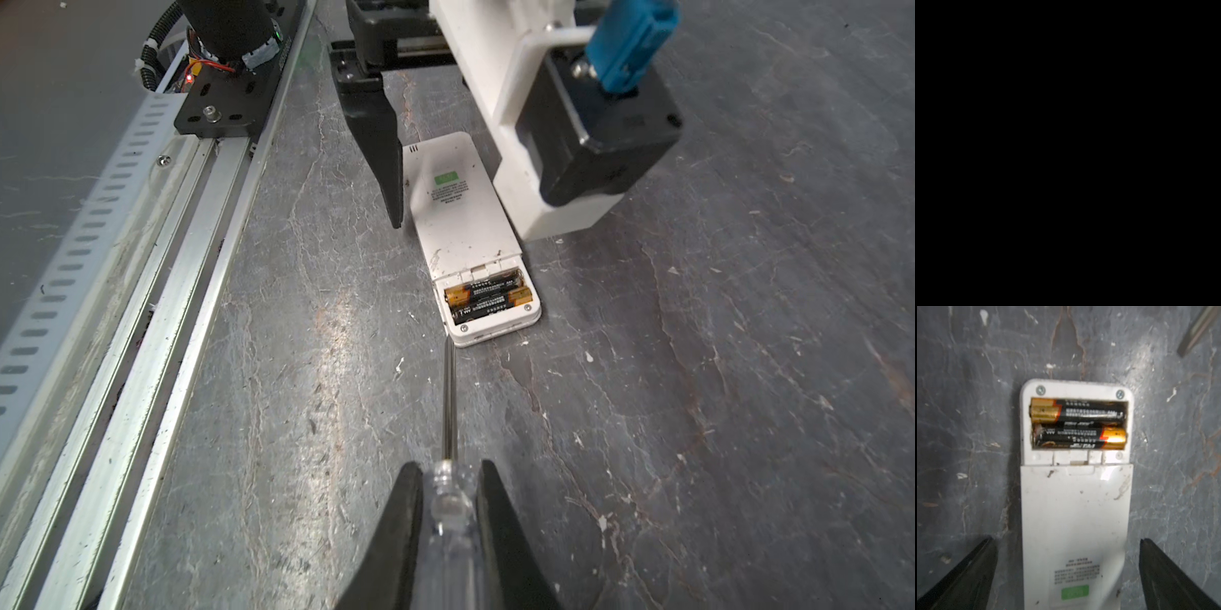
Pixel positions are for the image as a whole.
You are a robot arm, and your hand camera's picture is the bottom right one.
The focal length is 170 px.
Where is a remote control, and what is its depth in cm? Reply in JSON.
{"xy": [1074, 516], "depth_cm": 8.3}
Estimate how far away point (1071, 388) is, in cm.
7.5
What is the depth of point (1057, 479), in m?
0.079
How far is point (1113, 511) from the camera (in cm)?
8.6
